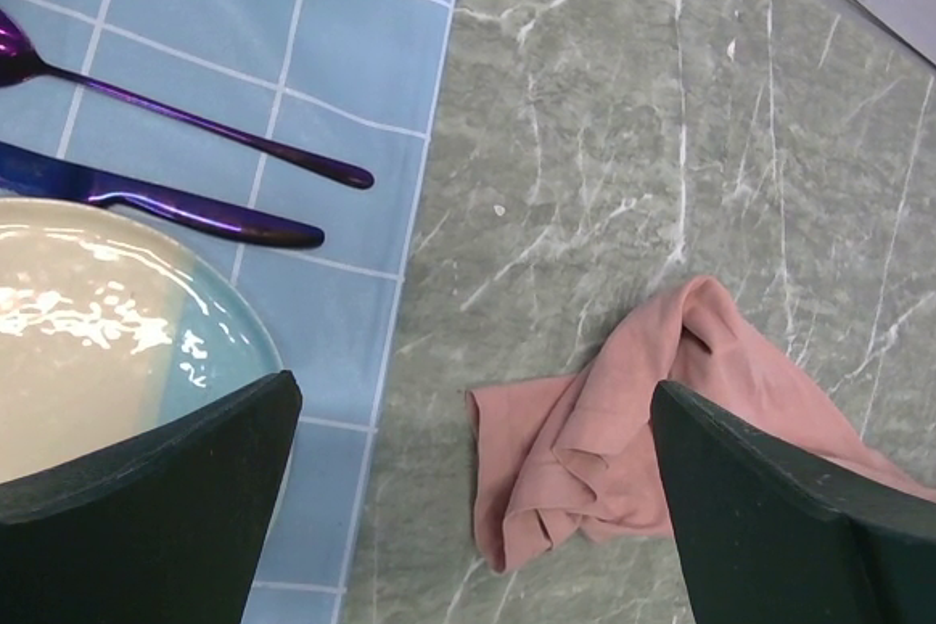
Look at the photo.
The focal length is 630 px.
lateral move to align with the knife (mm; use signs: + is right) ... -204
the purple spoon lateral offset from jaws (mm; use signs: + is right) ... -202
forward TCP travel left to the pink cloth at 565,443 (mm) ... 90
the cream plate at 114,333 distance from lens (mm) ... 280
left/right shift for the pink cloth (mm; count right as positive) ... +43
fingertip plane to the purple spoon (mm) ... 168
